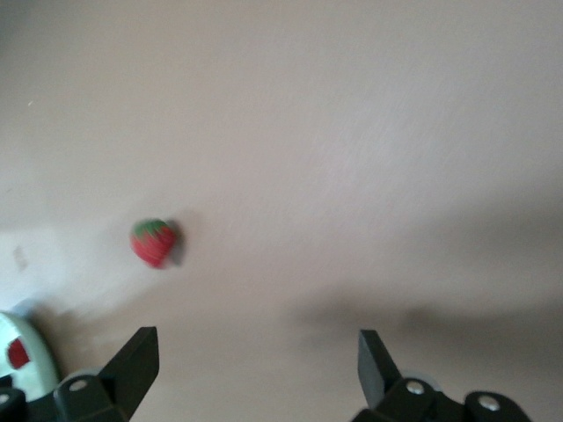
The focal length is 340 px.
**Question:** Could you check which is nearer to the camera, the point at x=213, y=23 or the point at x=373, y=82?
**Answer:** The point at x=373, y=82.

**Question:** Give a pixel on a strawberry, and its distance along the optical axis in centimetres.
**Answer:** x=155, y=242, 28.1 cm

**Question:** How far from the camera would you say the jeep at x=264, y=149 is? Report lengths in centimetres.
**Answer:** I can't see the jeep here.

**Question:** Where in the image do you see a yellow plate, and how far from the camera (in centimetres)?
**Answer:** I can't tell, because I don't see any yellow plate.

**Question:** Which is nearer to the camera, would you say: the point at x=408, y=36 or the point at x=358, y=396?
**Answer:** The point at x=408, y=36.

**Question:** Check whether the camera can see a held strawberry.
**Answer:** No.

